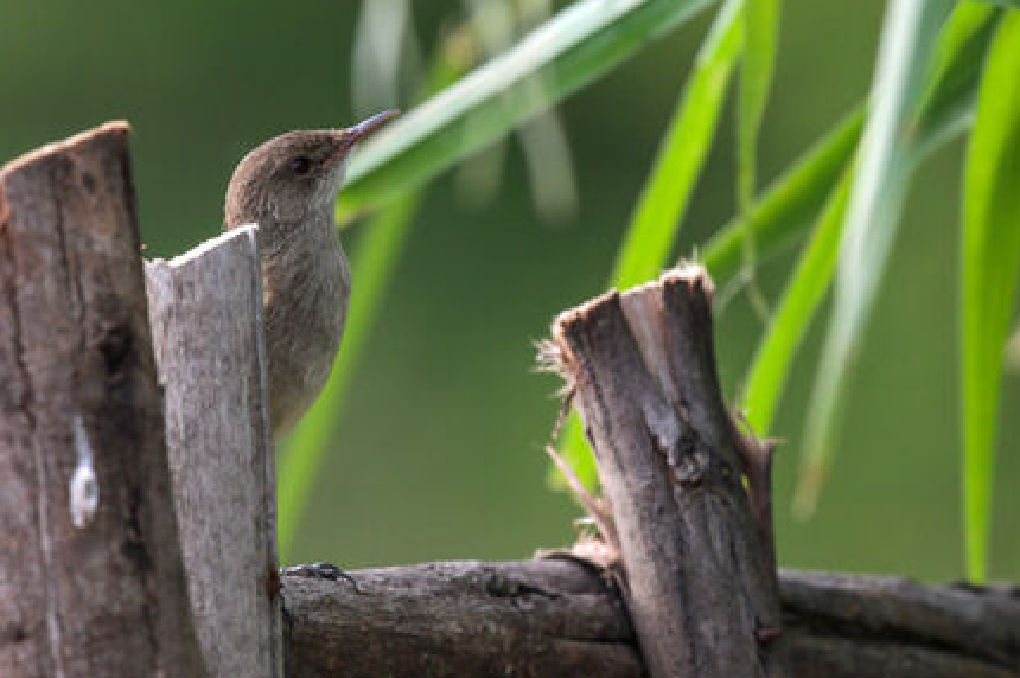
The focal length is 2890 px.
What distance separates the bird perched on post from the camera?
75.3 centimetres
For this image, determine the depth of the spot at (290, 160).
76.0 centimetres
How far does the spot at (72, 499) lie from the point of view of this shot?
52.7 centimetres
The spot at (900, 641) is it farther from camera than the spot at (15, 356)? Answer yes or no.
Yes
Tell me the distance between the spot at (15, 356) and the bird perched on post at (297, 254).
22.8 centimetres
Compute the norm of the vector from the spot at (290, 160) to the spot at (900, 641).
20.1 centimetres
